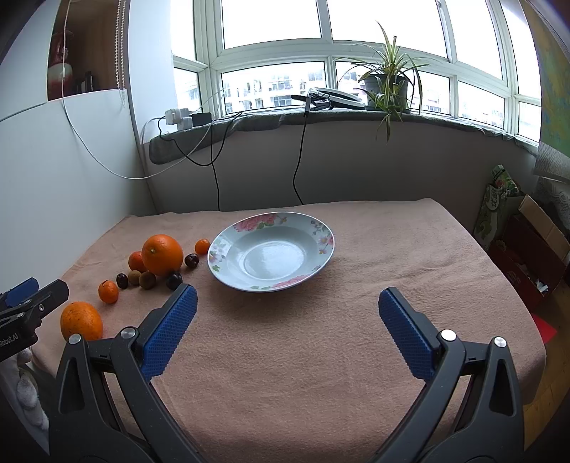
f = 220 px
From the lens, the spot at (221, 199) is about 61.1 centimeters away.
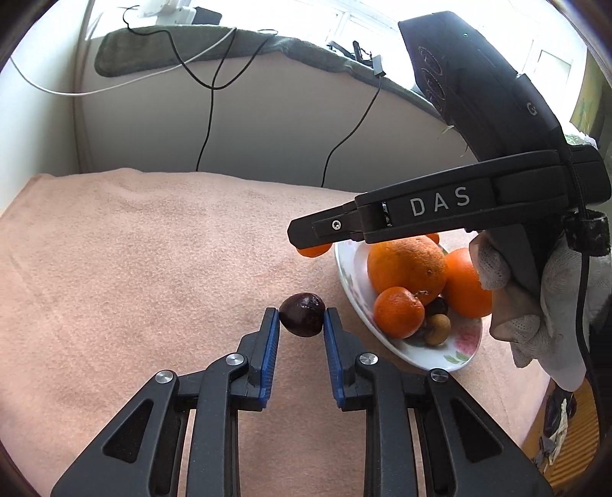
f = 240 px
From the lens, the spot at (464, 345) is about 16.1 centimeters away.
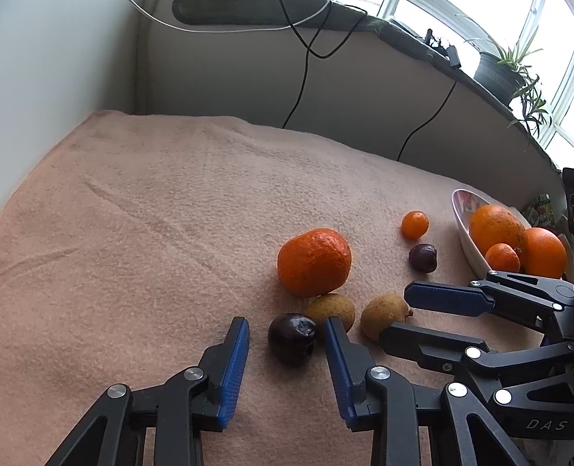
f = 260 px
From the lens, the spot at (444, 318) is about 16.0 centimeters away.
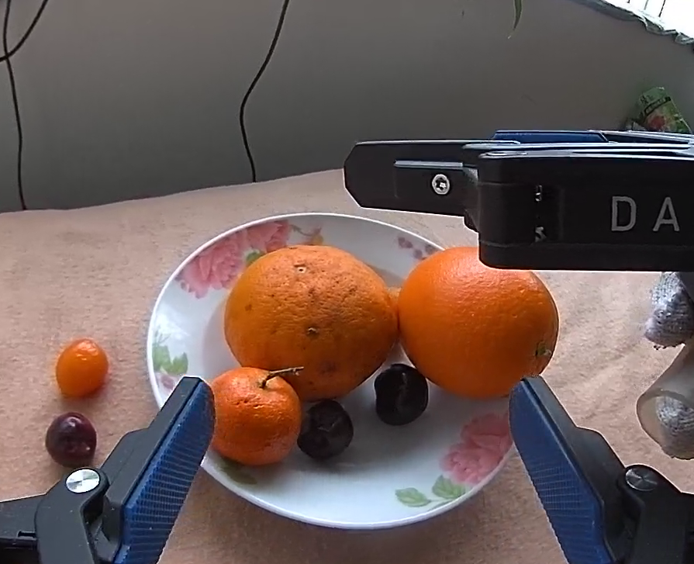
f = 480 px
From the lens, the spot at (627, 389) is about 24.5 centimeters away.
